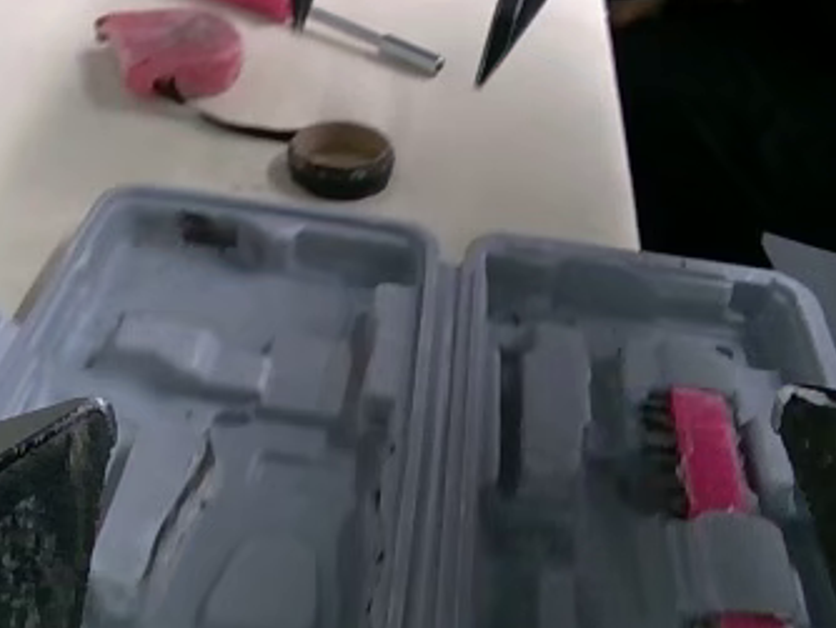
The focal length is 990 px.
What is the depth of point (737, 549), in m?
0.243
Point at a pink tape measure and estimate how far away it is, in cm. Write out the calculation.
Pixel: (158, 56)
Opposite edges: (116, 55), (244, 55)
Span in the image = 244 - 116 = 128 px
True span ≈ 5.5 cm
Depth = focal length × true span / span in the image = 990 × 5.5 / 128 = 42.5 cm
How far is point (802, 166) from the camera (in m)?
0.835
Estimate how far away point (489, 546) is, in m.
0.247
